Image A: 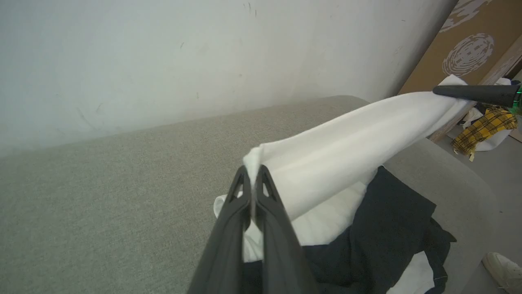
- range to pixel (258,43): 20.9 inches
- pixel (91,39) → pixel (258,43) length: 14.1 inches
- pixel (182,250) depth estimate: 9.1 inches
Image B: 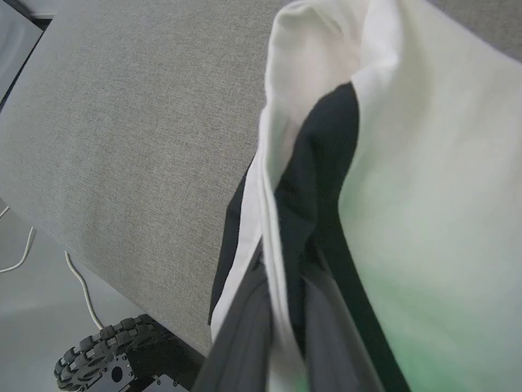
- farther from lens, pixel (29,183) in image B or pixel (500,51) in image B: pixel (29,183) in image B
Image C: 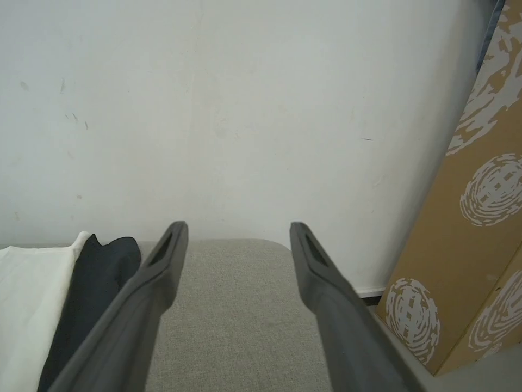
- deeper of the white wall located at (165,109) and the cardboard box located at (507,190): the cardboard box
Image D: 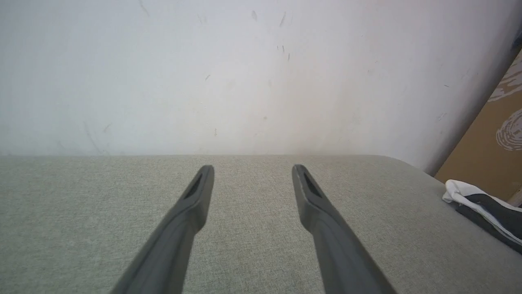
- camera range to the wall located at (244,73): 17.8 inches
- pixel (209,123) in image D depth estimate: 19.1 inches
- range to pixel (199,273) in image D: 6.6 inches
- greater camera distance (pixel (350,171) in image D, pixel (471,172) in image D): pixel (471,172) in image D
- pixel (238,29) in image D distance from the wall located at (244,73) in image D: 3.5 inches
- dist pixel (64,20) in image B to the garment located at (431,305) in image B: 21.8 inches
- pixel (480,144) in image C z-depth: 26.3 inches
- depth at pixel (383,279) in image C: 38.4 inches
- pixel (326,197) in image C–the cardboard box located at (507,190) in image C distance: 15.4 inches
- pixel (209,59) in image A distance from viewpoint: 19.6 inches
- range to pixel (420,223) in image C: 32.1 inches
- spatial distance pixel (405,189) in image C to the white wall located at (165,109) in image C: 28.0 inches
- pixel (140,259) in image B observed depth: 9.5 inches
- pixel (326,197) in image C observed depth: 29.4 inches
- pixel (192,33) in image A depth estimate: 17.3 inches
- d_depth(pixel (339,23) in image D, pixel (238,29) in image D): 2.4 inches
